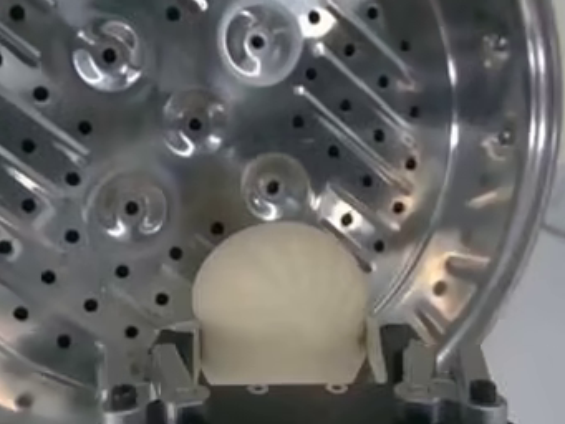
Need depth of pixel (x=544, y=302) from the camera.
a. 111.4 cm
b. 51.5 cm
b

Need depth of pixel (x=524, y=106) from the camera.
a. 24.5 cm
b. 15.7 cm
a

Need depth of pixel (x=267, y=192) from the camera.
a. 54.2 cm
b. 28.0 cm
b

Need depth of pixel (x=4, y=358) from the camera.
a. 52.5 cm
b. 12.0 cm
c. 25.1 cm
c

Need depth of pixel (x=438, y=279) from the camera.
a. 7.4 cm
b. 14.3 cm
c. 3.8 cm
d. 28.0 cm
d

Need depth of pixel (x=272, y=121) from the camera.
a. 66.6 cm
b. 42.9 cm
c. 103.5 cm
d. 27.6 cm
d

